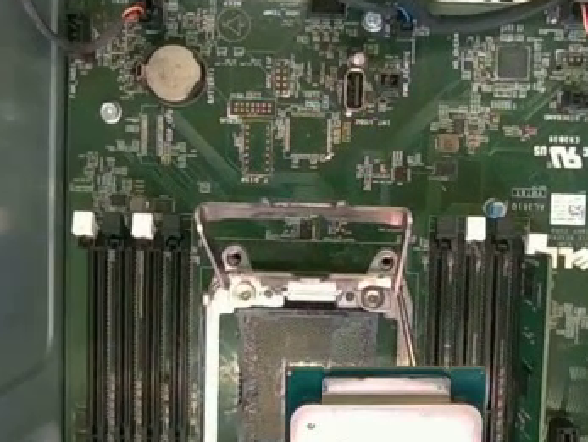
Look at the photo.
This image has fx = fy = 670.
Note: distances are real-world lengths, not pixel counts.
Let me check the distance from the spot at (283,85) to the spot at (105,127). 6.7cm.
If I drew a straight line from the spot at (121,215) to the spot at (188,408), how long would it be? 7.7cm.
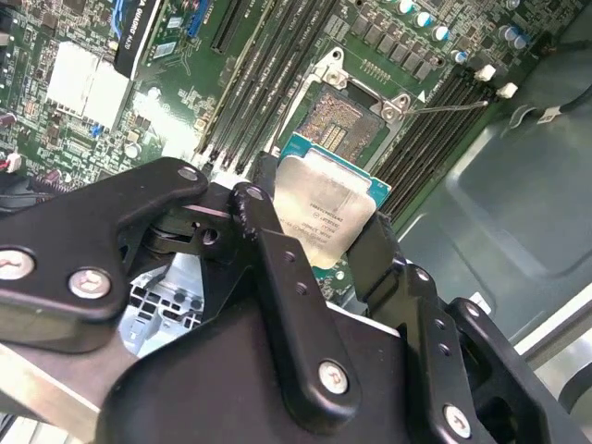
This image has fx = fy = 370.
Let me check the distance from the cpu @ (328,208) to the spot at (475,42). 18.0cm.
If I drew a straight line from the spot at (173,248) to the spot at (179,196), how long would it be? 1.5cm.
